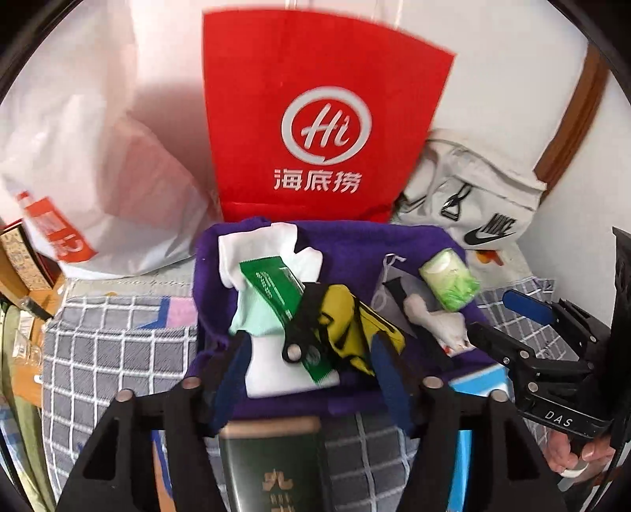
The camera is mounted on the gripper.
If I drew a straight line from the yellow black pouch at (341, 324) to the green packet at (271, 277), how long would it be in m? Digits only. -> 0.076
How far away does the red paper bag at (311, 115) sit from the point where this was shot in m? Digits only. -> 0.186
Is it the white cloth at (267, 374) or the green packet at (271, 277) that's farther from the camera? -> green packet
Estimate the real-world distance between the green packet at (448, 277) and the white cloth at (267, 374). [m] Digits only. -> 0.243
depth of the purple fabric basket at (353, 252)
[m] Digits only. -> 0.313
